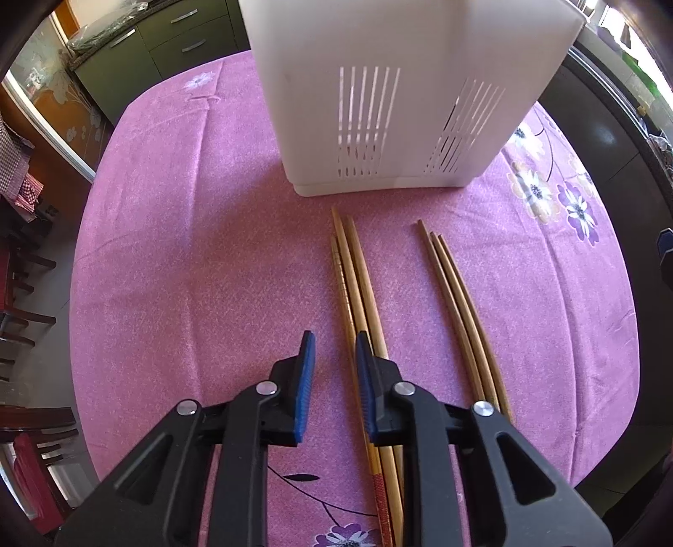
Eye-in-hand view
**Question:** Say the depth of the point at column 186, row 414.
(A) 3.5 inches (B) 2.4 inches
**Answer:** B

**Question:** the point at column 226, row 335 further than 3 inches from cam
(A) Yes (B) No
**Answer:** A

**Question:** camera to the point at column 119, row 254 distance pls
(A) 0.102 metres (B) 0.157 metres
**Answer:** B

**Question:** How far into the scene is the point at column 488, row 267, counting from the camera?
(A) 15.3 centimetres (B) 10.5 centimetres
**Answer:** A

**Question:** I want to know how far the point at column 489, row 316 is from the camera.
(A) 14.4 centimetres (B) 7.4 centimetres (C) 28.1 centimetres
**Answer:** A

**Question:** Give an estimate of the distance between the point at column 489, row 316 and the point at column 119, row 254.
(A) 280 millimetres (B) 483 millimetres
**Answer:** A

